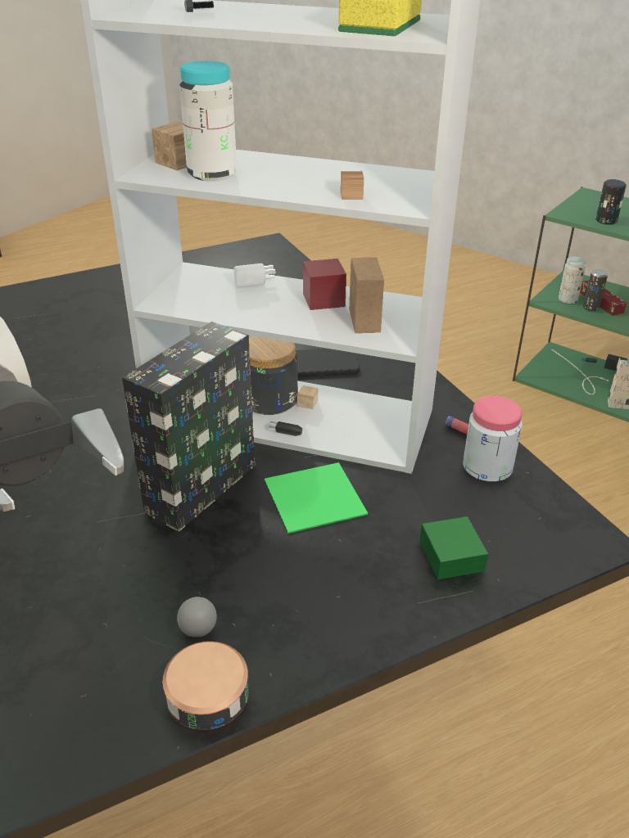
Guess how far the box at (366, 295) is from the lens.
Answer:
1000 mm.
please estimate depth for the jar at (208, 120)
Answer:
925 mm.
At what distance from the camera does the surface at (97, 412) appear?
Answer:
718 mm.
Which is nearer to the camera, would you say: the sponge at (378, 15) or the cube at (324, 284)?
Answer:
The sponge.
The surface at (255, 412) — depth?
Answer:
1195 mm.
